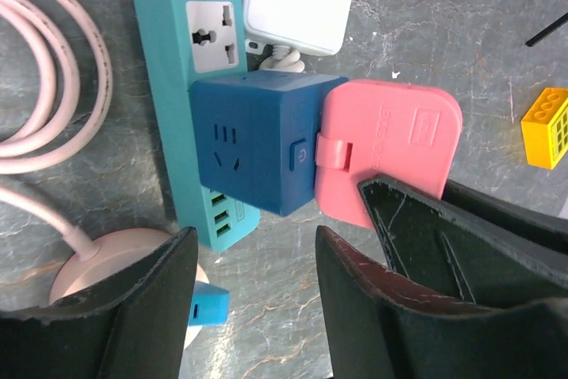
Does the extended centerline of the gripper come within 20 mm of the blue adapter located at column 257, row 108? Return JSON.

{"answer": false}

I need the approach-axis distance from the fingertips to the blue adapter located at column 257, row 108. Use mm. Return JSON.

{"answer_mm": 39}

